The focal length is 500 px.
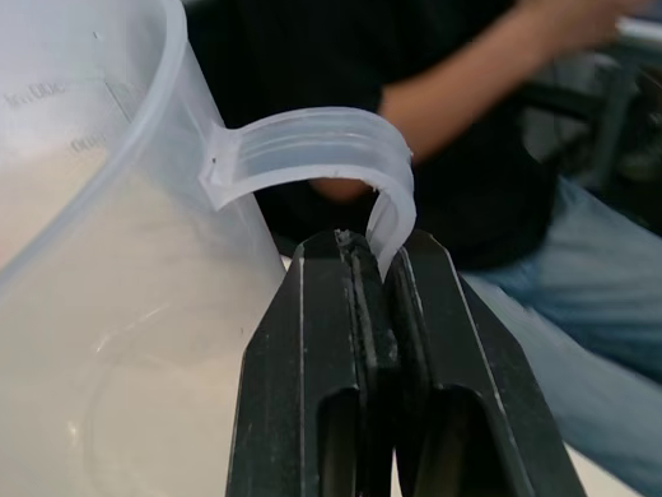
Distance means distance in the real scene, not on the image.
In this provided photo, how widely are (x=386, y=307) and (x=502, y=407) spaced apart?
20mm

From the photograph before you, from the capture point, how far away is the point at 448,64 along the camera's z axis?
1.645ft

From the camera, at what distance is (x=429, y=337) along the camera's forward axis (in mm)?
62

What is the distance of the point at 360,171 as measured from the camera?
74mm

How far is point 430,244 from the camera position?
0.077 m

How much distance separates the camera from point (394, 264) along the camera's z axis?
75 mm

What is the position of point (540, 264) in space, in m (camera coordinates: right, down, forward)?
(0.292, 0.022, 0.707)

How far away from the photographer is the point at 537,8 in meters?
0.461

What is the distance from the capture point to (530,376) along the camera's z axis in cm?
6.2

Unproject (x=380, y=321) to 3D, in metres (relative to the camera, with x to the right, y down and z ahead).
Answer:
(0.007, 0.010, 0.067)

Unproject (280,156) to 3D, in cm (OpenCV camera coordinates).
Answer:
(-0.8, -1.4, 7.5)

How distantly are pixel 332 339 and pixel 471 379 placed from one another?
0.017m

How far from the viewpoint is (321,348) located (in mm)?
61

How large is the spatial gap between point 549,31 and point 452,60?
0.088 m

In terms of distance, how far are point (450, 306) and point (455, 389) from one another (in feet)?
0.041

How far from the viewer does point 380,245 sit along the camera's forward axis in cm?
7.8
